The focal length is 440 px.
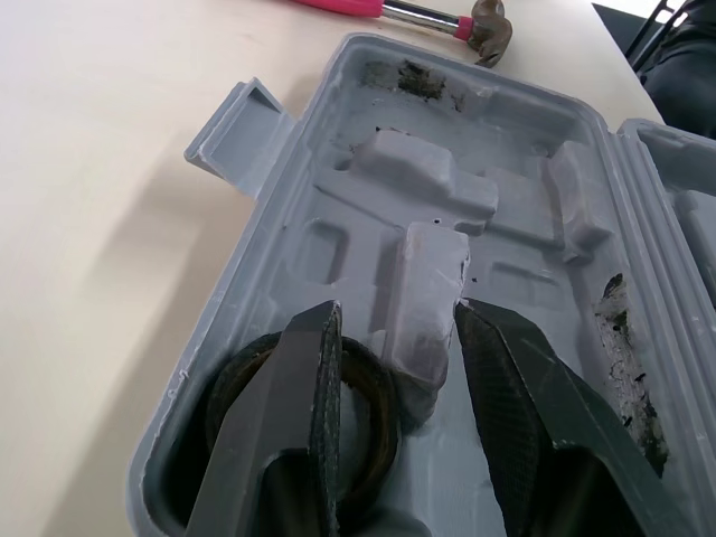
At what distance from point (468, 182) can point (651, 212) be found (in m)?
0.06

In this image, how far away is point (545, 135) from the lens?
18.9 cm

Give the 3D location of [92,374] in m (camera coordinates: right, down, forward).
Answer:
(-0.062, 0.024, 0.099)

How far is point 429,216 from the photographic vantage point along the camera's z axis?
0.14 meters

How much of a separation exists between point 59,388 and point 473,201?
12.3 centimetres

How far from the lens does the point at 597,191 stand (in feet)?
0.50

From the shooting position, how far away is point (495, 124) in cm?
19.0

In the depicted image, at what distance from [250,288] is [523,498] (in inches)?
2.62

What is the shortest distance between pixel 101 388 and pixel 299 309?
4.8 cm

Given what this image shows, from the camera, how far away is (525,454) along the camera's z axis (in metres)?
0.06

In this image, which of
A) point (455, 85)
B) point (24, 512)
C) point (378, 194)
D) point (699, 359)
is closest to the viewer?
point (24, 512)

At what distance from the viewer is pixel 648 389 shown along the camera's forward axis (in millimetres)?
112

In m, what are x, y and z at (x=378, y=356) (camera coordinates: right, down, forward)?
(0.004, 0.020, 0.102)

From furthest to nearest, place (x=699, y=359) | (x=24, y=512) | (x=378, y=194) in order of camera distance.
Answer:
(x=378, y=194)
(x=699, y=359)
(x=24, y=512)

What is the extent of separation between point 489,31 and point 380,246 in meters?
0.18

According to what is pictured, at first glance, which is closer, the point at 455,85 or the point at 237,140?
the point at 237,140

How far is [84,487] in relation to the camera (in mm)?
86

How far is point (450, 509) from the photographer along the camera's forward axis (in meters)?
0.09

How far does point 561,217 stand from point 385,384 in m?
0.10

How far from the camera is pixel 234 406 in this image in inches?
2.55

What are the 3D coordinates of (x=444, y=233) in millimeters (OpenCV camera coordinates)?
(23, -10, 124)

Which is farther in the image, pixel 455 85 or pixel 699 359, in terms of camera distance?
pixel 455 85

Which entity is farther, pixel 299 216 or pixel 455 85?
pixel 455 85
